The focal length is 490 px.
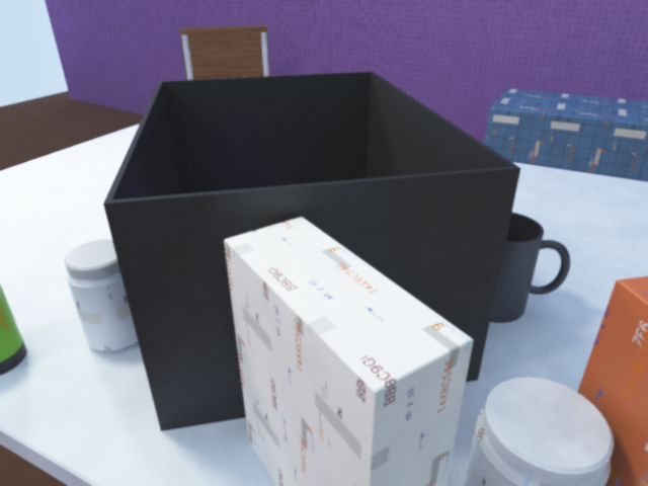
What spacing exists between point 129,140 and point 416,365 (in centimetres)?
109.8

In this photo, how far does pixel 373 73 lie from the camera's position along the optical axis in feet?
2.29

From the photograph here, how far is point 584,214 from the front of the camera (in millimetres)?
794

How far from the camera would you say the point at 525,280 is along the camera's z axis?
1.749 ft

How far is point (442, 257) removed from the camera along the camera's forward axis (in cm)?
39.7

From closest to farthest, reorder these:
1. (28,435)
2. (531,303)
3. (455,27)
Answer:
(28,435) → (531,303) → (455,27)

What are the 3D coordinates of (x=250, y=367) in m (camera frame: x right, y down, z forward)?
(-0.053, 0.089, 0.352)

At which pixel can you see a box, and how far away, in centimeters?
[340, 365], 22.6 centimeters

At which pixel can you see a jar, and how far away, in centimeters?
[99, 296], 47.8 centimeters

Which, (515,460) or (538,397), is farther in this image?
(538,397)

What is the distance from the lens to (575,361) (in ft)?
1.64

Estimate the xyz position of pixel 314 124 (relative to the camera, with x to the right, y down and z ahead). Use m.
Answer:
(-0.014, -0.177, 0.728)

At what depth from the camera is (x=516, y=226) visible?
1.862 ft

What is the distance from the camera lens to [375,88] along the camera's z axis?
27.29 inches

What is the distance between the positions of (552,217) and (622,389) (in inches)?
21.41

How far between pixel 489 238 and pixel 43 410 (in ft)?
1.40

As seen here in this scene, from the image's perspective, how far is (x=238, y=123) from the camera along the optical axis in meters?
0.70

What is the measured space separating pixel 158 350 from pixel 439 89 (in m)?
2.56

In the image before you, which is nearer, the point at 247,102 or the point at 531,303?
the point at 531,303
